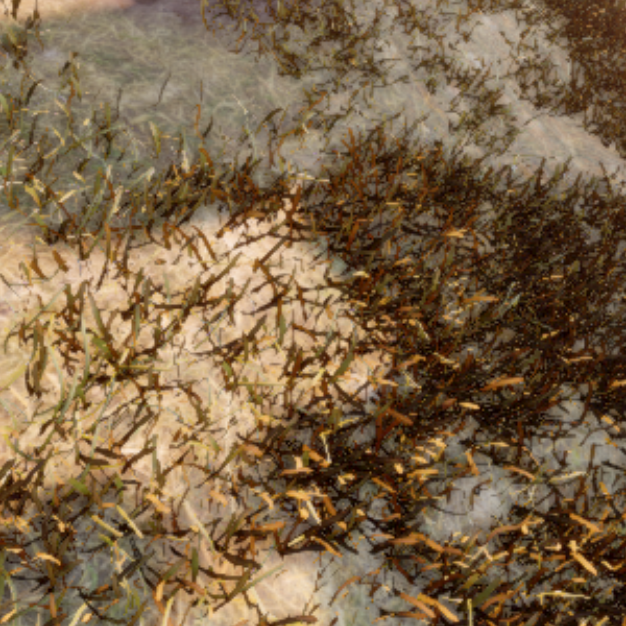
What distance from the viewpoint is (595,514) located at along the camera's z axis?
4.61 meters

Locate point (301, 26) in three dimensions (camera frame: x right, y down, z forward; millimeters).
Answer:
(-129, -2910, 6423)

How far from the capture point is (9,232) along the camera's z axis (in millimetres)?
4281

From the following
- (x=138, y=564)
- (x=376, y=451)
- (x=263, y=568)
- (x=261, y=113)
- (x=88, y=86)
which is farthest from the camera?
(x=261, y=113)

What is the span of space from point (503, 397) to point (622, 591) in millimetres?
1510

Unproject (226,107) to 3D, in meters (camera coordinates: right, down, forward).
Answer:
(-0.71, -1.72, 5.45)

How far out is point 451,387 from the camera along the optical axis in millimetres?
4396

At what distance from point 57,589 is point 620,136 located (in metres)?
7.68

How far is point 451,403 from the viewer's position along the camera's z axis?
4.35 metres

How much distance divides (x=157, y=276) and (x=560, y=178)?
462cm

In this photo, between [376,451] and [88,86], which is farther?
[88,86]

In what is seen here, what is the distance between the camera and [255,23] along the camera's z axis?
5845 mm

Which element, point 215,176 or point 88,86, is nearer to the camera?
point 215,176

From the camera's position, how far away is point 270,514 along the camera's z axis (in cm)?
386

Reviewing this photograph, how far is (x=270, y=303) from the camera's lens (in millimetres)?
4445

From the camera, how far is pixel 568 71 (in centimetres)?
835

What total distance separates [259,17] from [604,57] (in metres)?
6.04

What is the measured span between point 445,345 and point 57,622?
8.60 feet

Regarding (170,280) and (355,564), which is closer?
(355,564)

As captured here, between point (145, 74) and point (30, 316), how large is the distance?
255 cm

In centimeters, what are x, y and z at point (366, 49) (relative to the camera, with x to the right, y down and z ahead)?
(55, -279, 667)

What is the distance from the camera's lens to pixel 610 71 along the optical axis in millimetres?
8919

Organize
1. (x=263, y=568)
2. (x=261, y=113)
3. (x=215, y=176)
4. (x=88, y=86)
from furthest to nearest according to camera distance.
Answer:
(x=261, y=113) → (x=88, y=86) → (x=215, y=176) → (x=263, y=568)
